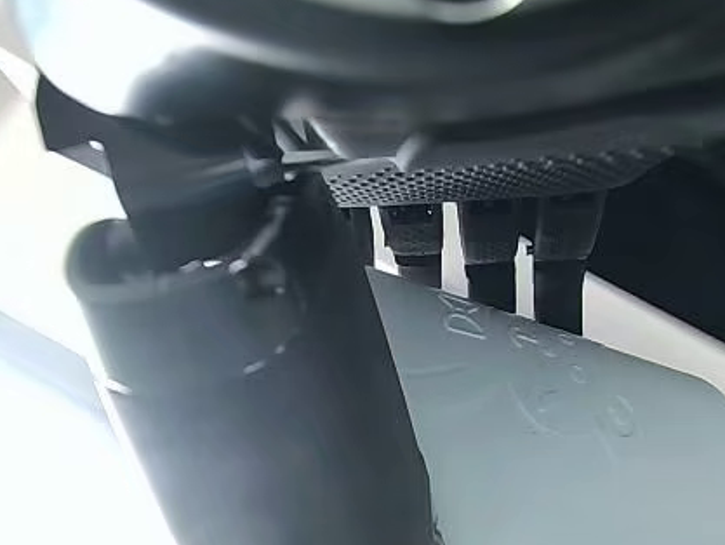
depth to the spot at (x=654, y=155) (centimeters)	7.1
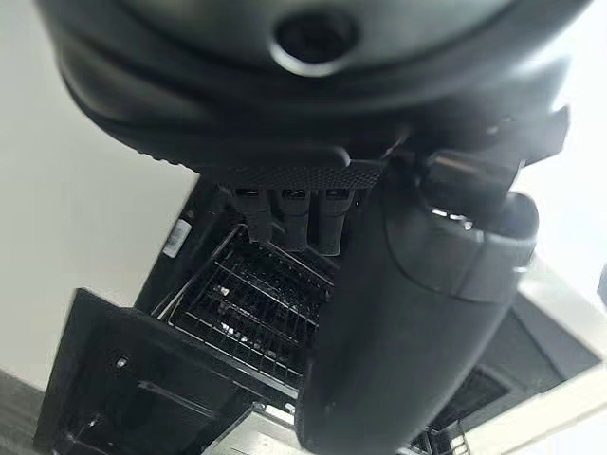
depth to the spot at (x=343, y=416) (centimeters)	8.5
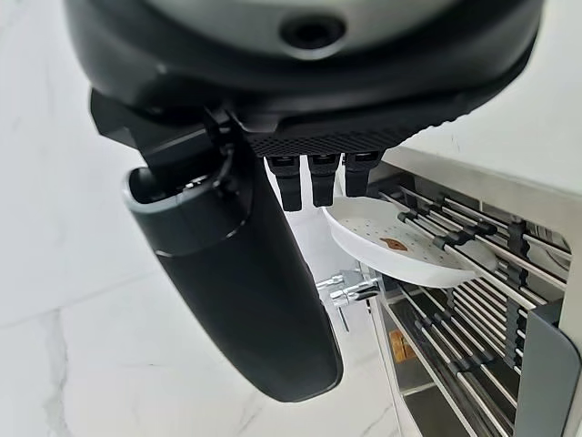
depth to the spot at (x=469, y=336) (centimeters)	35.7
